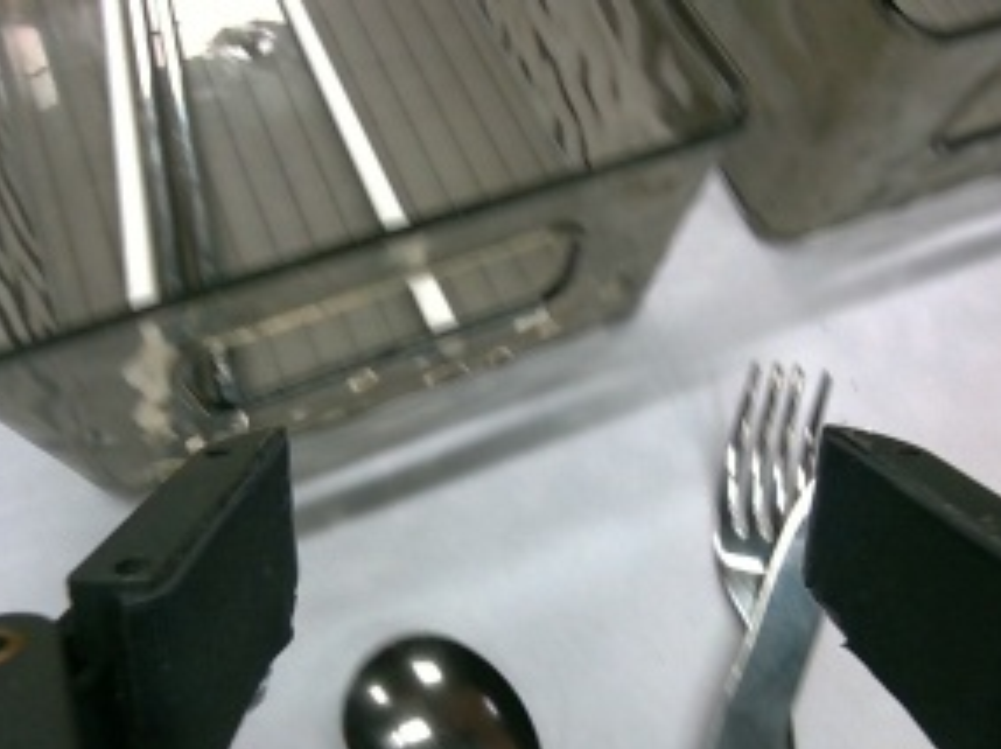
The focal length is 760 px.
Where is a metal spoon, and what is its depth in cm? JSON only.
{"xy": [439, 729], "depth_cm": 15.8}
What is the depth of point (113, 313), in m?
0.119
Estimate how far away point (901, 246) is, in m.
0.227
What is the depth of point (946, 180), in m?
0.223
